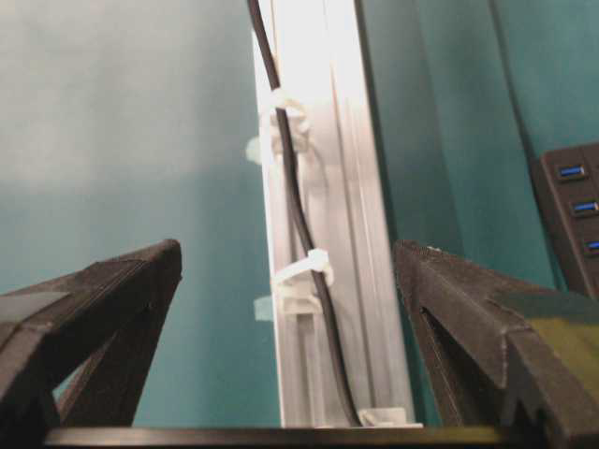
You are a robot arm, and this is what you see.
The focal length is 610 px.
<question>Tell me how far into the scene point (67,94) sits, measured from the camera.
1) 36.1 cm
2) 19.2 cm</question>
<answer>1</answer>
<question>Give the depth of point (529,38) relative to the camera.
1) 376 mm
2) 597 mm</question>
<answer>1</answer>
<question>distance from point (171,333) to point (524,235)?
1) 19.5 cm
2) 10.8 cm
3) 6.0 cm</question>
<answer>1</answer>
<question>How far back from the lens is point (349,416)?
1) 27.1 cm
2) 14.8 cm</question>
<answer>1</answer>
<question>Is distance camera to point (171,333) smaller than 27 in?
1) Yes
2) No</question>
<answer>1</answer>
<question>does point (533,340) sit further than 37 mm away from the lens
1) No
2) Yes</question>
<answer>2</answer>
